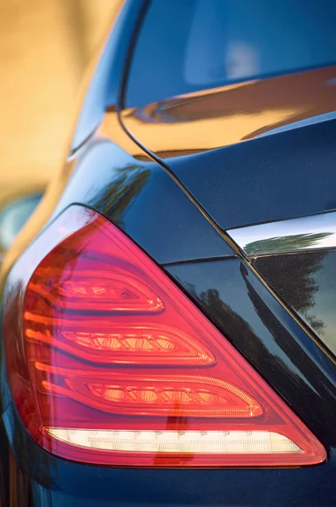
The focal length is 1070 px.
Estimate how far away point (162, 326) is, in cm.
133.9
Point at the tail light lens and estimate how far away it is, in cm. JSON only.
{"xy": [134, 363], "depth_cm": 134.0}
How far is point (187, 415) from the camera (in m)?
1.322
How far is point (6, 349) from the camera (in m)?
1.494
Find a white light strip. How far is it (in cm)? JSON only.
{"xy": [177, 440], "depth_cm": 132.1}
